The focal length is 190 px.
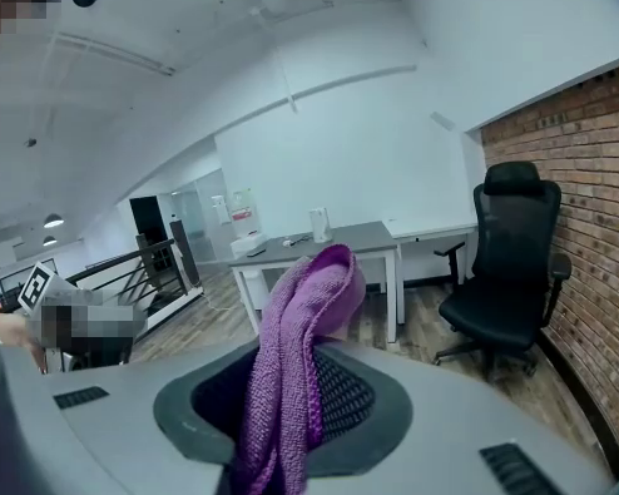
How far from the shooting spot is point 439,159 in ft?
4.682

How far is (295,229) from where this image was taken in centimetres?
196.7

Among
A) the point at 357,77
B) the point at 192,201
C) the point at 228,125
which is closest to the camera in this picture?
the point at 357,77

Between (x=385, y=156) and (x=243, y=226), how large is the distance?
150.4 cm

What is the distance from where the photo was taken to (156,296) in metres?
2.850

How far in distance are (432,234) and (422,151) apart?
0.823 meters

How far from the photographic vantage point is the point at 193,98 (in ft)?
5.741

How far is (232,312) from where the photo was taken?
2.092 m

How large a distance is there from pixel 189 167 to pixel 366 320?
3262 mm

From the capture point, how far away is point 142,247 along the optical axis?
2.974m

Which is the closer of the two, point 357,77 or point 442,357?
point 442,357

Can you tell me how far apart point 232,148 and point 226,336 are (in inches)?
79.48

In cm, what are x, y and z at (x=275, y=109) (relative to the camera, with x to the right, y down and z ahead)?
(-31.8, -140.2, 164.4)

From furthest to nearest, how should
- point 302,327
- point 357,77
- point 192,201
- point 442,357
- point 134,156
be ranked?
point 192,201 → point 134,156 → point 357,77 → point 442,357 → point 302,327

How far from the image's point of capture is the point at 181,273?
2.559 meters

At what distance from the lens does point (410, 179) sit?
155.3 centimetres

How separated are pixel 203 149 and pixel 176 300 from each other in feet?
7.457

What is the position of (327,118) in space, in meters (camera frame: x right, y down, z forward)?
(0.194, -1.199, 1.571)

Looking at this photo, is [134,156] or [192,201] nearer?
[134,156]

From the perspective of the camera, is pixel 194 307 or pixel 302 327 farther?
pixel 194 307

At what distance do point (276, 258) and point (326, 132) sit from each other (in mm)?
1262

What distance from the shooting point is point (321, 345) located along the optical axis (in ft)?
0.302

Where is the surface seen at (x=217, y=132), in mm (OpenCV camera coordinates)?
(-1048, -1360, 1845)
